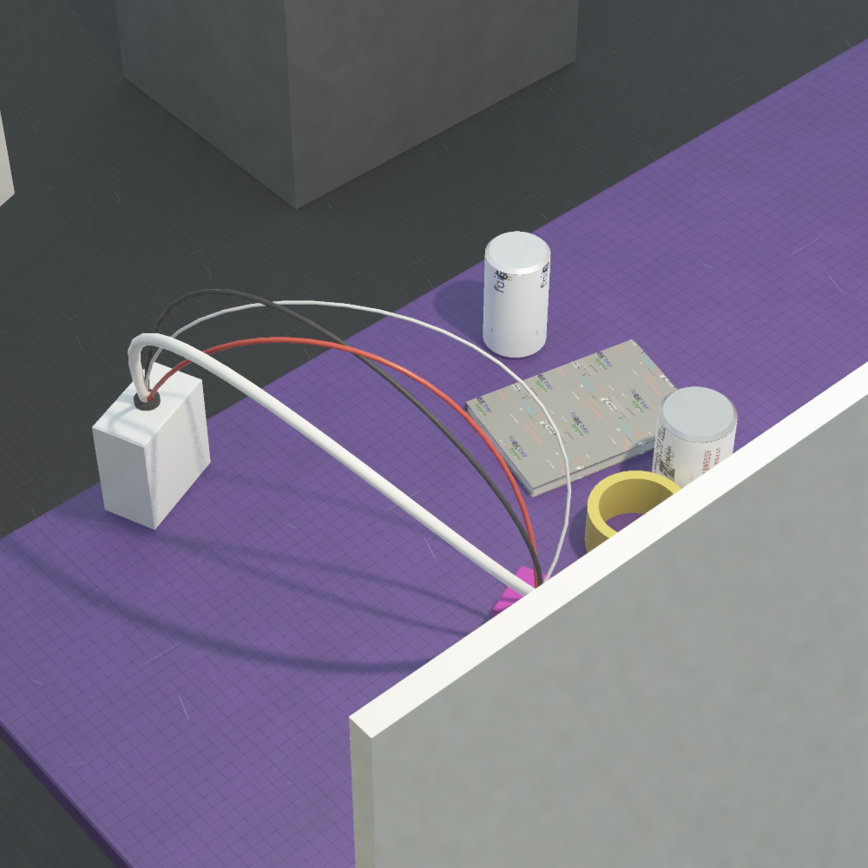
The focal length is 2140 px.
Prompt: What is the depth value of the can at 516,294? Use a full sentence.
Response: The distance from the camera to the can at 516,294 is 214 cm.

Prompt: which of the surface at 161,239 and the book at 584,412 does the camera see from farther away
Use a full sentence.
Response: From the camera's viewpoint, the farther of the surface at 161,239 and the book at 584,412 is the surface at 161,239.

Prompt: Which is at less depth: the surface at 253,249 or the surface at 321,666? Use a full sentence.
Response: When the surface at 253,249 and the surface at 321,666 are compared by distance to the camera, the closer is the surface at 321,666.

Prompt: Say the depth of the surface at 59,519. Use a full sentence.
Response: The camera sees the surface at 59,519 at a depth of 205 cm.

